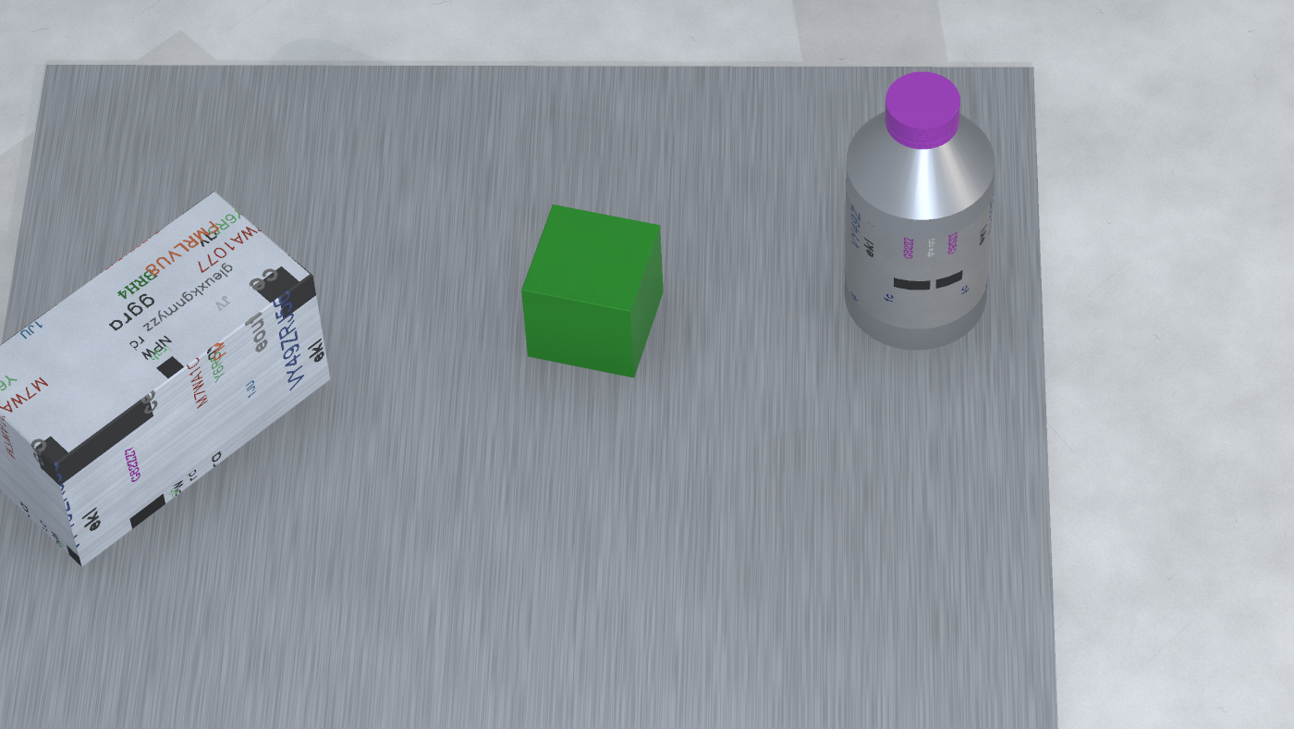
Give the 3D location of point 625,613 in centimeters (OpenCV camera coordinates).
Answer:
(-0.9, 10.1, 156.0)

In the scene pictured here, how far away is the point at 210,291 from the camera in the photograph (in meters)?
1.571

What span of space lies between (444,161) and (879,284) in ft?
0.715

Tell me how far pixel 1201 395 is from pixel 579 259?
0.875ft

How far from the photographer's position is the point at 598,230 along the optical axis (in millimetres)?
1617

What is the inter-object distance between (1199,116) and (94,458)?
1.692 ft

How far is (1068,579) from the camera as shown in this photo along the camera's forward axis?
5.136ft

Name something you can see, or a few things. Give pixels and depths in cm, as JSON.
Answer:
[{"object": "cube", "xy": [592, 290], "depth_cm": 159.8}]

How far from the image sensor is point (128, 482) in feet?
5.144

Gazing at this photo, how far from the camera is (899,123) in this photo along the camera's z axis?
1543mm

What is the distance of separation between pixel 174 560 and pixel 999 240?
381 mm

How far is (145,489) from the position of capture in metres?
1.581

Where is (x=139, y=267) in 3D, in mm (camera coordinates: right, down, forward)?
(-208, -40, 1579)

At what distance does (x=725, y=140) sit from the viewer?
170.5 centimetres

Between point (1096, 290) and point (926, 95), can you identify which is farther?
point (1096, 290)

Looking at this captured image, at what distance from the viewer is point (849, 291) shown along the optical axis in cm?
163.3

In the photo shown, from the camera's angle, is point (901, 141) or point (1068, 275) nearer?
point (901, 141)
